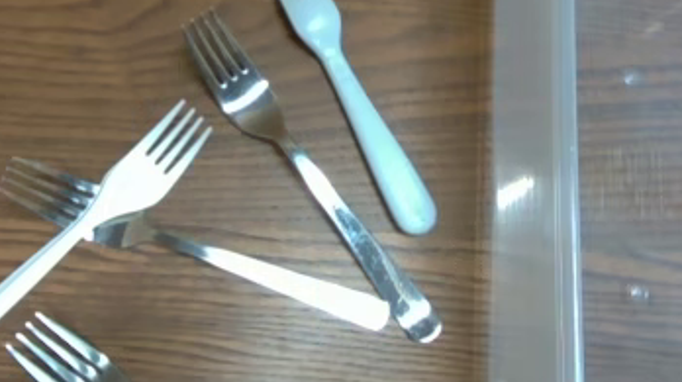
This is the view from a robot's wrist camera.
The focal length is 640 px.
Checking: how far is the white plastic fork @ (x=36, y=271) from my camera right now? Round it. 11 inches.
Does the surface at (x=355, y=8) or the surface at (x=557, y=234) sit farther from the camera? The surface at (x=355, y=8).
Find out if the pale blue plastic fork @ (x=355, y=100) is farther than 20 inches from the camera No.
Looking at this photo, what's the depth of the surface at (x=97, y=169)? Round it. 12 inches.
